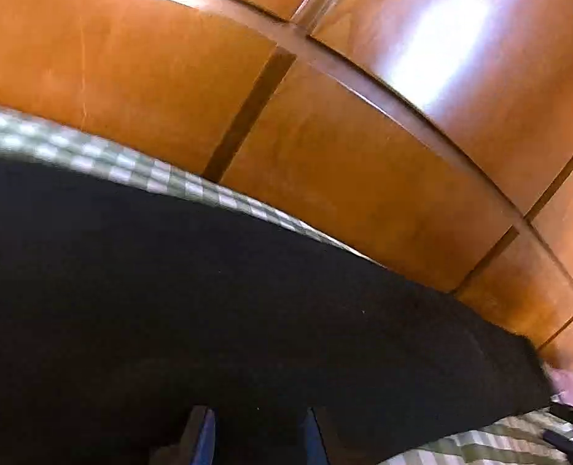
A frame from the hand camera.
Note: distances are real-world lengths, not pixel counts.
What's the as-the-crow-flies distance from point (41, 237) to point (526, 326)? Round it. The segment joining point (41, 237) and point (526, 326) has a length of 81 centimetres.
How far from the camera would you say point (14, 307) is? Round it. In this image, the depth of point (14, 307) is roughly 12 centimetres.
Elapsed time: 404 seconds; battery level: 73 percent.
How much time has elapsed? 404 seconds have elapsed.
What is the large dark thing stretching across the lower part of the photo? A piece of dark cloth
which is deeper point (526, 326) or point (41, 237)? Ranking point (526, 326) and point (41, 237) by depth, the farther comes out as point (526, 326).
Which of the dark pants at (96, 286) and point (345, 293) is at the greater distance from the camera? Depth comparison of the dark pants at (96, 286) and point (345, 293): the farther is point (345, 293).
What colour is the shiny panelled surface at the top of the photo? Orange-brown
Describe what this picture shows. A large piece of black cloth lies on a checked fabric in front of a shiny, orange-brown panelled surface.
